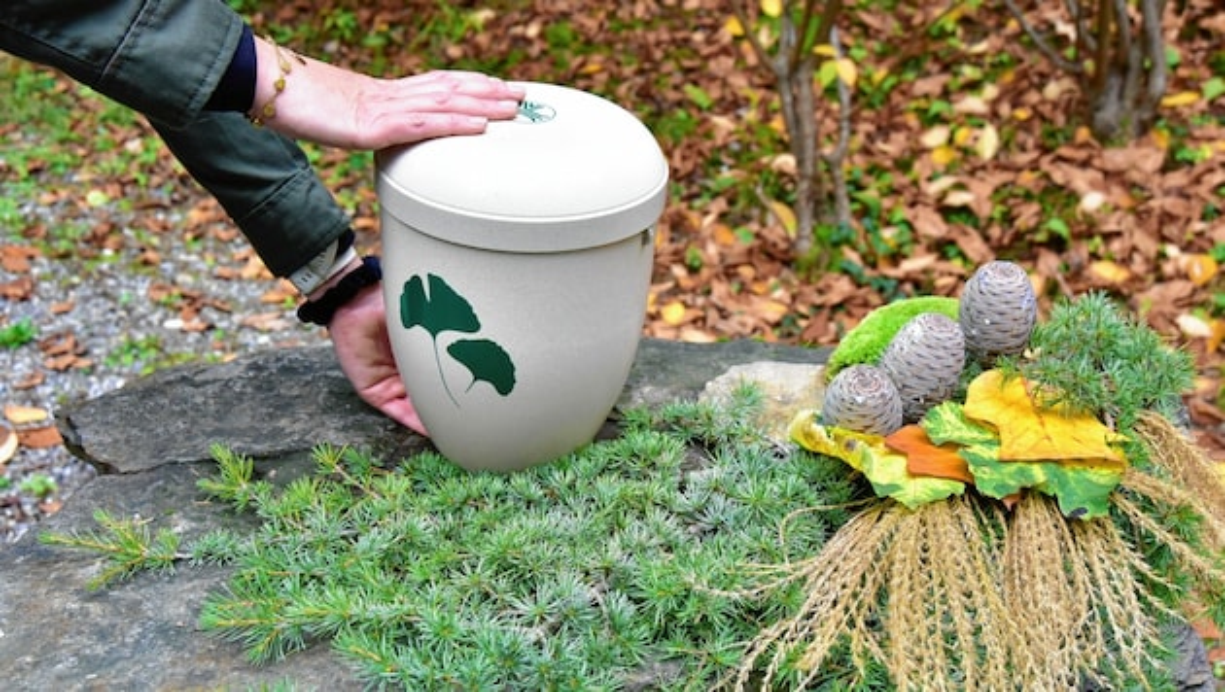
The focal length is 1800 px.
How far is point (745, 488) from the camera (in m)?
1.251
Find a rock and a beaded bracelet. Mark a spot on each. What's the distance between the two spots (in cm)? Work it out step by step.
Rock: pixel (774, 391), depth ≈ 141.1 cm
Beaded bracelet: pixel (277, 84), depth ≈ 121.8 cm
Gap across the image ≈ 41.4 cm
Depth gap = 141.1 - 121.8 = 19.3 cm
Distance = sqrt(gap across the image^2 + depth gap^2) = sqrt(41.4^2 + 19.3^2) = 45.7 cm
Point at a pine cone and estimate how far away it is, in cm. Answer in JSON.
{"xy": [924, 362], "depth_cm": 128.2}
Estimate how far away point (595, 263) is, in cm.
121.0
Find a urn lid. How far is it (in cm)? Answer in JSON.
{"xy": [531, 175], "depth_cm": 117.7}
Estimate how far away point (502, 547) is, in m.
1.176
